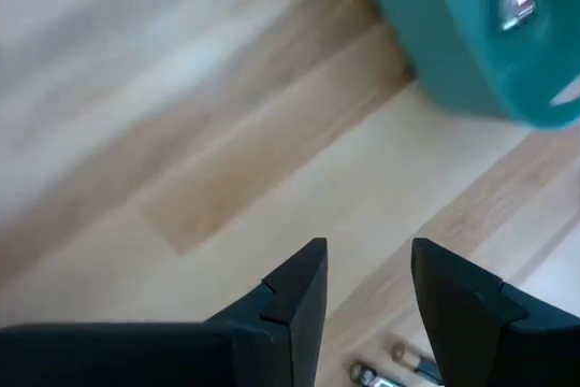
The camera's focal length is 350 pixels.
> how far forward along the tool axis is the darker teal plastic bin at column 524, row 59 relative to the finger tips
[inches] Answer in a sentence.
Measured along the approach axis, the fingertips are short of the darker teal plastic bin at column 524, row 59 by 6.8 in.
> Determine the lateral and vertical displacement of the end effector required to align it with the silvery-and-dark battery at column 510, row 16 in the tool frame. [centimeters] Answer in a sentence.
In the gripper's own frame, pointing the fingers straight at the silvery-and-dark battery at column 510, row 16 calls for a shift of 10.7 cm to the right and 9.1 cm up.
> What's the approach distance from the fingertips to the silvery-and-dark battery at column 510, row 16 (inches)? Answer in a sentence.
Measured along the approach axis, the fingertips are short of the silvery-and-dark battery at column 510, row 16 by 6.4 in.
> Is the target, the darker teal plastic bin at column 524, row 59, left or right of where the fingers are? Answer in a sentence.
For alignment with the darker teal plastic bin at column 524, row 59, the direction of travel is right.
